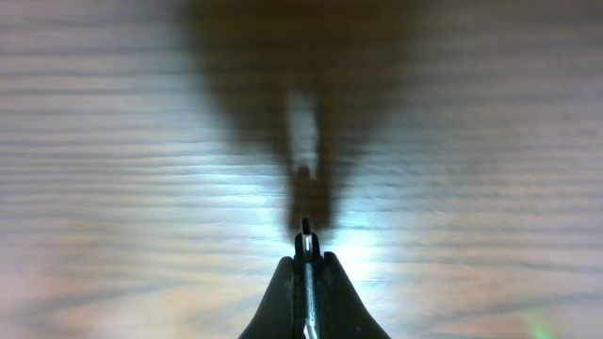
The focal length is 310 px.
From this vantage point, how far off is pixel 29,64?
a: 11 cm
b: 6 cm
b
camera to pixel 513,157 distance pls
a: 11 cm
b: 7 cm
b
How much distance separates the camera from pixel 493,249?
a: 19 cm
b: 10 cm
b
